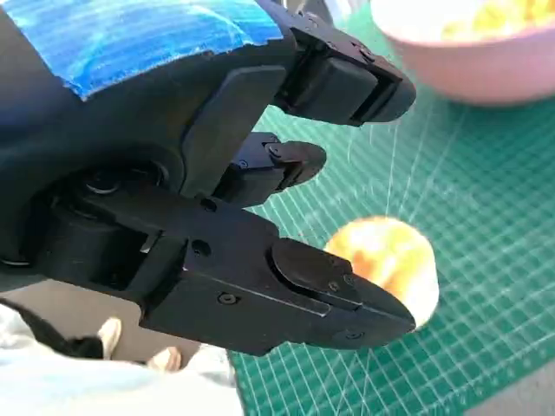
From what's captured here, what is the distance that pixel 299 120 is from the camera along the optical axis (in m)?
0.396

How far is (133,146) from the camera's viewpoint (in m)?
0.061

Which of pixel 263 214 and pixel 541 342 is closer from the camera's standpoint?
pixel 541 342

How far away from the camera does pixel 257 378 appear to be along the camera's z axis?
0.805 ft

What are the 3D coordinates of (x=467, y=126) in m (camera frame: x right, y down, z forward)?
(0.158, -0.069, 0.278)

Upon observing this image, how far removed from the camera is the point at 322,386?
8.73 inches

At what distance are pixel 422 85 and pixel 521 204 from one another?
0.160 m

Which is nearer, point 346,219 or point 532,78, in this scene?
point 532,78

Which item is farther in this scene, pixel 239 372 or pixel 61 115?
pixel 239 372

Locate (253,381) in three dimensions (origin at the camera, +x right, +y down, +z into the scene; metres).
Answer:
(-0.016, 0.125, 0.246)

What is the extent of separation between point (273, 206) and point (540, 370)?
0.755ft

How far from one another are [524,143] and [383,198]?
0.350ft

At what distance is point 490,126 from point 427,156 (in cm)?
5.1

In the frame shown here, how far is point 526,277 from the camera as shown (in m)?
0.199

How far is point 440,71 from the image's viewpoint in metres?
0.218

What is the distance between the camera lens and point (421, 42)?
204 millimetres

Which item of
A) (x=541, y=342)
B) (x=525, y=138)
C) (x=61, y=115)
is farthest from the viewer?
(x=525, y=138)

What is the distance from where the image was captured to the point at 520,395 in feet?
0.566

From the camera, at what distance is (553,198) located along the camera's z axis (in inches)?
8.52

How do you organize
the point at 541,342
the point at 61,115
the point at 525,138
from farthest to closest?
the point at 525,138 → the point at 541,342 → the point at 61,115

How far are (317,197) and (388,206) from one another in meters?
0.067

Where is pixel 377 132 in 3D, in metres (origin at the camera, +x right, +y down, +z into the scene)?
(0.097, -0.075, 0.324)

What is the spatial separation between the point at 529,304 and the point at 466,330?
0.037 meters
